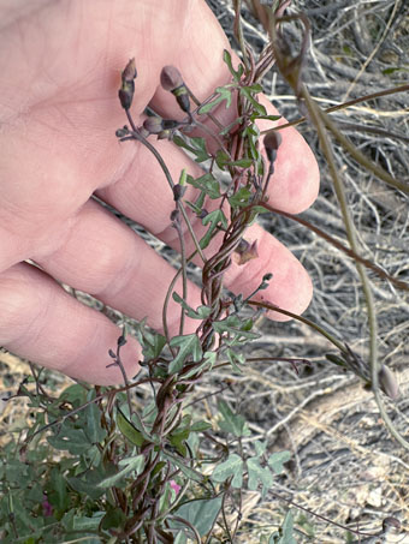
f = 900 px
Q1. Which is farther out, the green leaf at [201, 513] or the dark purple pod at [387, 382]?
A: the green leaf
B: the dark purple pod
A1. A

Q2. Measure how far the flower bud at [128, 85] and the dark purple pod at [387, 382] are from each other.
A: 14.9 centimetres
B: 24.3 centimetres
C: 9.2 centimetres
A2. C

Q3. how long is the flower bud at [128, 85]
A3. 1.2 centimetres

